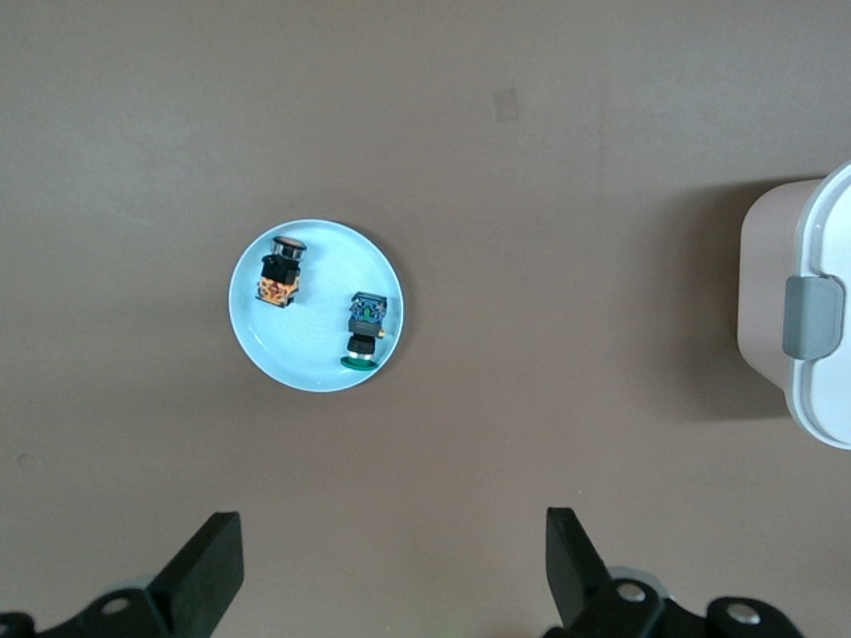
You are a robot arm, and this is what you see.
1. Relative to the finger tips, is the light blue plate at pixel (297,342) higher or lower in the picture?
In the picture, the light blue plate at pixel (297,342) appears higher than the finger tips.
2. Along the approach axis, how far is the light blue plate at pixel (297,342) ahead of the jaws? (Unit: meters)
Estimated 0.400 m.
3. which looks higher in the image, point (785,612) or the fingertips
The fingertips are higher in the image.
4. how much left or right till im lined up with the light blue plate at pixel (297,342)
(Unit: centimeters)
Best guess: 13.5 cm to the left.
